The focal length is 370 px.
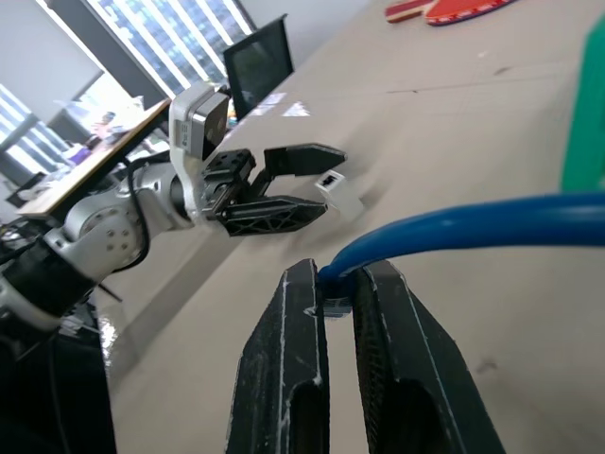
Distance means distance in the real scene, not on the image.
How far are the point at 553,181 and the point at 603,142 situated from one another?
0.128 ft

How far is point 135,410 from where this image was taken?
0.260 meters

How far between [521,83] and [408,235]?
0.261 m

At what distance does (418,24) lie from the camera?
476mm

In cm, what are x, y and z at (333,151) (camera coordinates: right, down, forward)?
(3.0, -6.3, 30.9)

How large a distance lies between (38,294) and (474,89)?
37.6 centimetres

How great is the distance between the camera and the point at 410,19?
50.8cm

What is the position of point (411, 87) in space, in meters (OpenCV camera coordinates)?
(0.109, -0.134, 0.355)

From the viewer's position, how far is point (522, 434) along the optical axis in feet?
0.412

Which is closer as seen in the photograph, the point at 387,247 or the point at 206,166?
the point at 387,247

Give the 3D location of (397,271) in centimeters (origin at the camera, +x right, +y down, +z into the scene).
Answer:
(2.2, 1.0, 8.1)

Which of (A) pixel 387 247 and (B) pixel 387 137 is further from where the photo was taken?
(B) pixel 387 137

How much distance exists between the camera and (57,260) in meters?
0.288

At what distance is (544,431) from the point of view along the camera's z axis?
0.402 feet

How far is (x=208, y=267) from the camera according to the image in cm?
34.3

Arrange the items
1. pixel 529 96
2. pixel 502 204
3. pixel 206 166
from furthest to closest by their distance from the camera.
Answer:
pixel 206 166 > pixel 529 96 > pixel 502 204

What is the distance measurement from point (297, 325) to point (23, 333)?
32.5 cm

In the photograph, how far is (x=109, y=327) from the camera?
0.371 metres

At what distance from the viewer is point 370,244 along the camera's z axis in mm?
67

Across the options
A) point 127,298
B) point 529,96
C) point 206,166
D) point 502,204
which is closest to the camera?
point 502,204

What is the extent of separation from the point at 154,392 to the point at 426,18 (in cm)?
49.0

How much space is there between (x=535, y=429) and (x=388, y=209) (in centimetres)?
14.9
